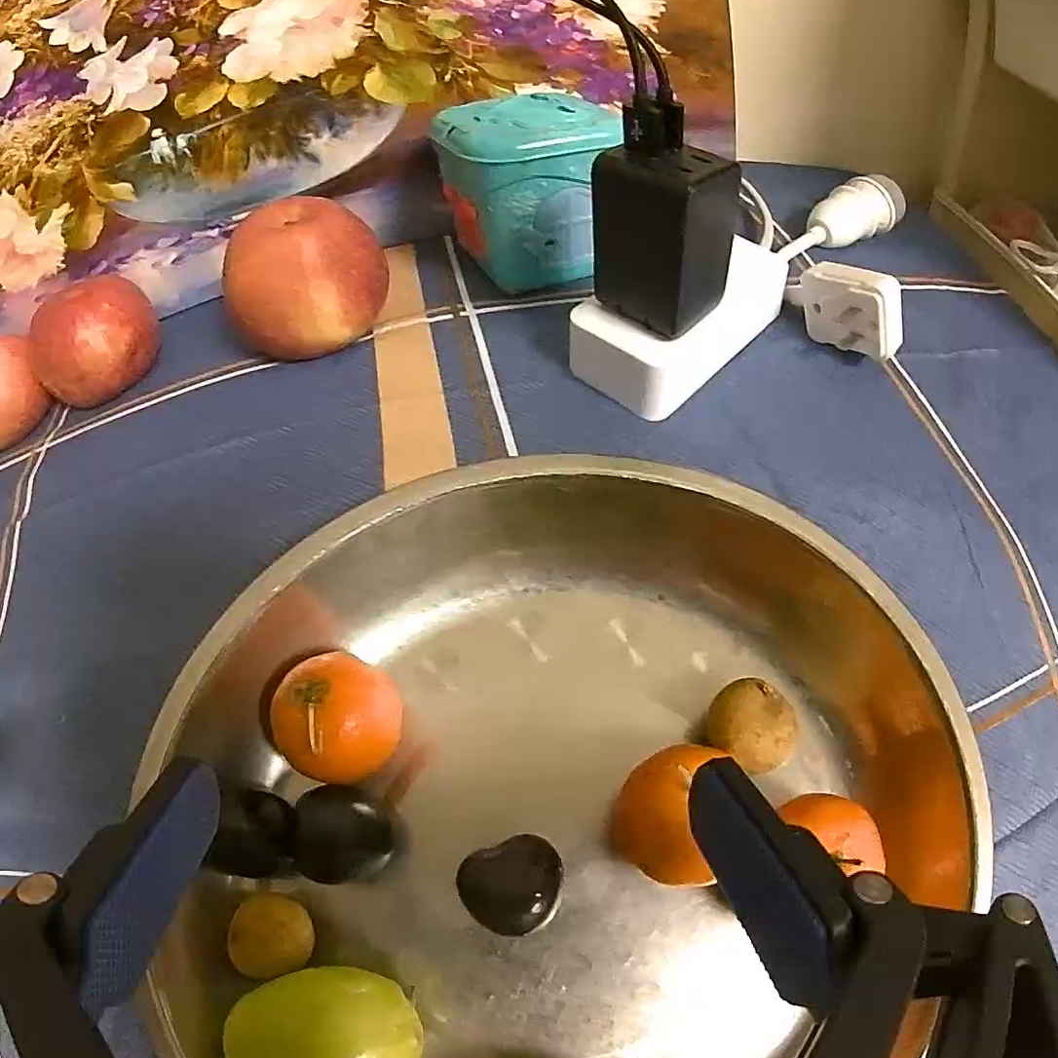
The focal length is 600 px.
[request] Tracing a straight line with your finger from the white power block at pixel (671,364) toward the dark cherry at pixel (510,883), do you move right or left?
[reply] Left
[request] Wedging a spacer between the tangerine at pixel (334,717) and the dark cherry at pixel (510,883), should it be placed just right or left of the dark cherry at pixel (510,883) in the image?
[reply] Left
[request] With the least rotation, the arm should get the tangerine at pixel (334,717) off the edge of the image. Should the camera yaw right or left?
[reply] Right
